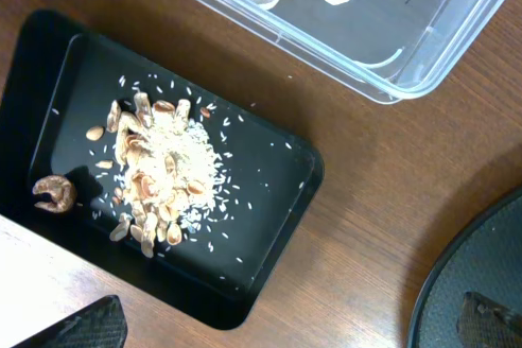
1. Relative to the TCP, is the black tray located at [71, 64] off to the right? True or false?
false
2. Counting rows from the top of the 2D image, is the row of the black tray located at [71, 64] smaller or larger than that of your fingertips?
Smaller.
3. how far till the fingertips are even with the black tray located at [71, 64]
About 0.256 metres.
